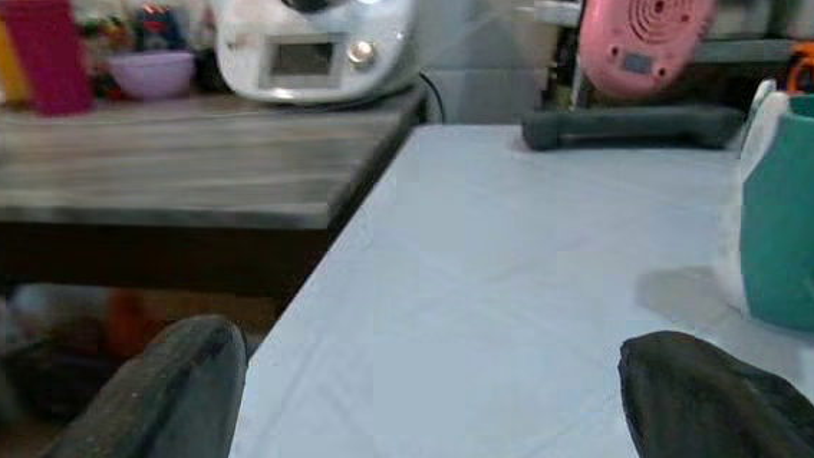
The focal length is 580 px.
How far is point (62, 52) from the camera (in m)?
0.85
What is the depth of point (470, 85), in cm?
103.4
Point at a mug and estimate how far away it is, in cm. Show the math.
Position in the image: (791, 226)
Edges: (774, 89), (774, 323)
Apparent size = 323 − 89 = 234 px
Actual size ≈ 10.2 cm
Distance from the camera = focal length × actual size / apparent size = 580 × 10.2 / 234 = 25.3 cm
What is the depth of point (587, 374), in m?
0.24
